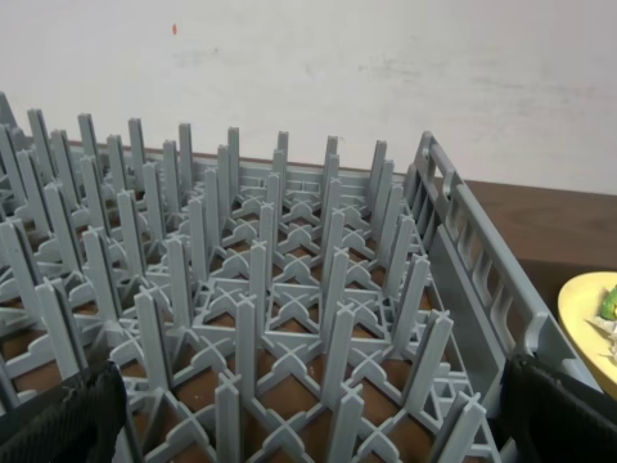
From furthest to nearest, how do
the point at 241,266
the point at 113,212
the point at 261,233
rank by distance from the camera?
the point at 113,212 > the point at 241,266 > the point at 261,233

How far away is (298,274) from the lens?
371mm

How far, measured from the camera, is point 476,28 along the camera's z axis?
0.52 meters

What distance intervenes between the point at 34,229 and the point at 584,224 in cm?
63.5

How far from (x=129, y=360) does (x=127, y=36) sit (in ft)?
1.46

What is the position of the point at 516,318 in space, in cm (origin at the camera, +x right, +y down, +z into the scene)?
(13.6, 5.7, 27.1)

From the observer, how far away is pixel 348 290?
0.35m

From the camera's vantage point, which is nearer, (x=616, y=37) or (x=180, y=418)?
(x=180, y=418)

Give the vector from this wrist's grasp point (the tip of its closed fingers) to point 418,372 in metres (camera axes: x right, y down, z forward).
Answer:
(0.066, 0.049, 0.150)

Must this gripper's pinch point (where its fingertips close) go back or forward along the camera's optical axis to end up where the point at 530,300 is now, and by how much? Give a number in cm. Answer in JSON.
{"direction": "forward", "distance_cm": 14.0}

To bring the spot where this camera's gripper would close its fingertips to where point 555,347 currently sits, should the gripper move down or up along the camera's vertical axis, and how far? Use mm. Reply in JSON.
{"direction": "down", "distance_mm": 27}

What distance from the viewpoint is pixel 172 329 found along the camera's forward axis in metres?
0.30

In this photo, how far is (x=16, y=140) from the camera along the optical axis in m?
0.43

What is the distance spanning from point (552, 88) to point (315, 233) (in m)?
0.39

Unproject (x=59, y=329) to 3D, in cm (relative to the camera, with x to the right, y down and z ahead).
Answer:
(-14.0, 5.5, 23.3)

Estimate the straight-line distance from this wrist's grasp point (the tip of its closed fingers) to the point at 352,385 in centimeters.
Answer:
20.4

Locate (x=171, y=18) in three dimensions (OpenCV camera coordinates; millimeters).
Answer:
(-175, -271, 529)

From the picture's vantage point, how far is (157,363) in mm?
246

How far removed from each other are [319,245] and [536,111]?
376 millimetres

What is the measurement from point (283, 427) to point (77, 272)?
0.730 feet

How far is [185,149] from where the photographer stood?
0.47m

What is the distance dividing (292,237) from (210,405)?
196 mm

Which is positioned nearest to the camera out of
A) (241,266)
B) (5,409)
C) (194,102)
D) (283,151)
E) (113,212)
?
(5,409)

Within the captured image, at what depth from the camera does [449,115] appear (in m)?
0.57

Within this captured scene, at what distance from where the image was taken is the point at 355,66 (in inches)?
21.52

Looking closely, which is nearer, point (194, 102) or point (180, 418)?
point (180, 418)

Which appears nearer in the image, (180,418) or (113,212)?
(180,418)
